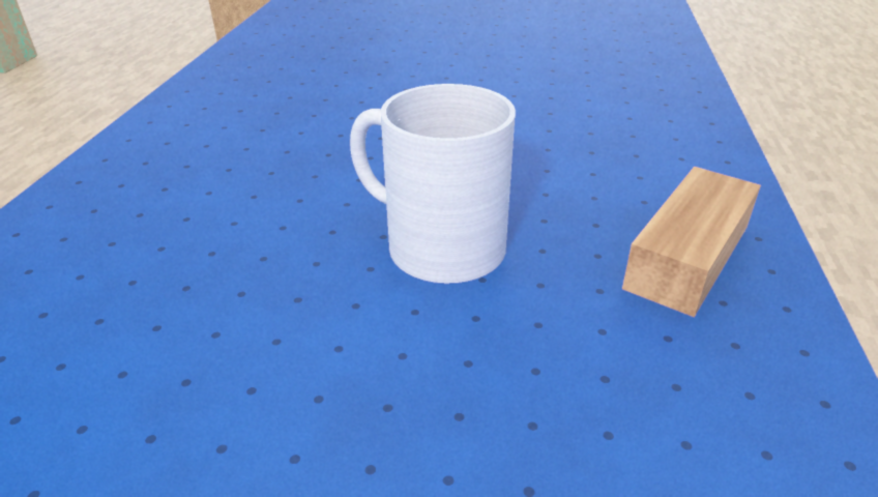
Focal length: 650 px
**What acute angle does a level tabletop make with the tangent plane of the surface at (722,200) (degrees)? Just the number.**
0

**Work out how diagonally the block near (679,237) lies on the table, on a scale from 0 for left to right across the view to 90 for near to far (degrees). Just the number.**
54

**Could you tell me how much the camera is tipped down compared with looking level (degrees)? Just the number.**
36

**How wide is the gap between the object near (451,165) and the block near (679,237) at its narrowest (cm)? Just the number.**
7.6

